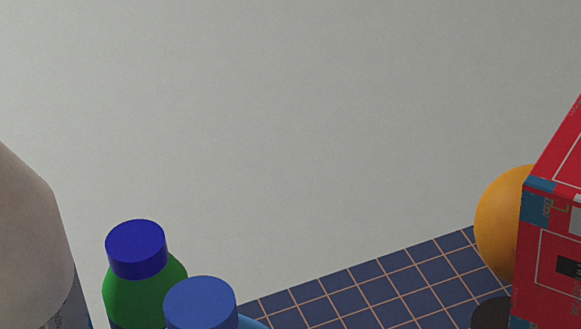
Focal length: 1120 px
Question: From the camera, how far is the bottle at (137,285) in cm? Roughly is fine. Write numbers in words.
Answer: fifty-six centimetres

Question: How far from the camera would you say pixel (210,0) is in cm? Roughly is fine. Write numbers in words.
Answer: two hundred thirty-nine centimetres

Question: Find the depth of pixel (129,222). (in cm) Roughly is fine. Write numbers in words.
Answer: fifty-seven centimetres

